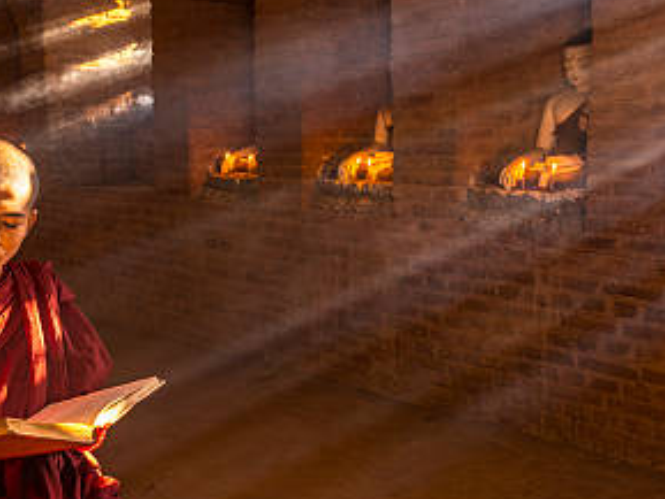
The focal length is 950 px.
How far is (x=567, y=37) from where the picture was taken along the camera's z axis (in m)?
7.08

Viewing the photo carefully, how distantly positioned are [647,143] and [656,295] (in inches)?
32.9

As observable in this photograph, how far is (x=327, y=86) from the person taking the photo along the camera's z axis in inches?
298

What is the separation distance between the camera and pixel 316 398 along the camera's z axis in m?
6.89

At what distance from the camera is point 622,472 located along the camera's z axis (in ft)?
17.8

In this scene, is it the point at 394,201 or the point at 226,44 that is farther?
the point at 226,44

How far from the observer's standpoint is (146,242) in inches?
357

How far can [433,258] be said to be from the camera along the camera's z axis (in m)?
6.60

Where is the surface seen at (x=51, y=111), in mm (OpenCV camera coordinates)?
(-3116, -1533, 10405)

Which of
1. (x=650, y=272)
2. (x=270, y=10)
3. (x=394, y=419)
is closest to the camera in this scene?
(x=650, y=272)

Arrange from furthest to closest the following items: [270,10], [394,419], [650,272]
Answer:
[270,10] > [394,419] > [650,272]

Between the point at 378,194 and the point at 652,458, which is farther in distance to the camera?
the point at 378,194

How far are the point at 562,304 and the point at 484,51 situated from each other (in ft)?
6.21

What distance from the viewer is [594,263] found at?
5.70 m

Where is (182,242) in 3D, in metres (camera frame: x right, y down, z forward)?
(-1.37, -0.06, 8.63)

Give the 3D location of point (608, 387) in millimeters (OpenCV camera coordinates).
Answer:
(1595, 806, 5664)

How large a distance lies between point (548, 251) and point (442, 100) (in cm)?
132

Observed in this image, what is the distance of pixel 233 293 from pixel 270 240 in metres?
0.67

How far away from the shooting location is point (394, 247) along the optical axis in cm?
685

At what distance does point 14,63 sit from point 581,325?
7.65 metres

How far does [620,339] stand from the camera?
5592 millimetres

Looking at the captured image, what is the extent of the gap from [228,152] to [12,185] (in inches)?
242

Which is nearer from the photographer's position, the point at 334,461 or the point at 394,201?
the point at 334,461
